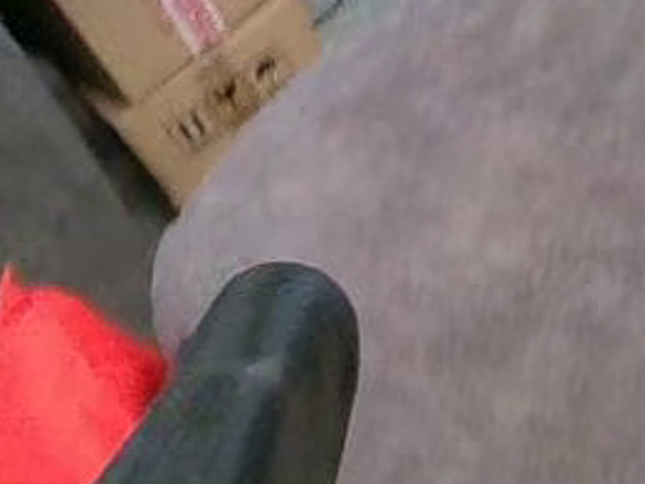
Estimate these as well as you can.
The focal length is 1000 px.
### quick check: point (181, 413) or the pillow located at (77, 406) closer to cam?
point (181, 413)

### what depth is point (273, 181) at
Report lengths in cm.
31.1 cm

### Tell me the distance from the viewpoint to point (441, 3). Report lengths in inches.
12.7 in

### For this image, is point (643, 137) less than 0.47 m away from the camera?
yep

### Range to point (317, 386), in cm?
8.7 cm

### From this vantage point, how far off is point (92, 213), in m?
0.871 m

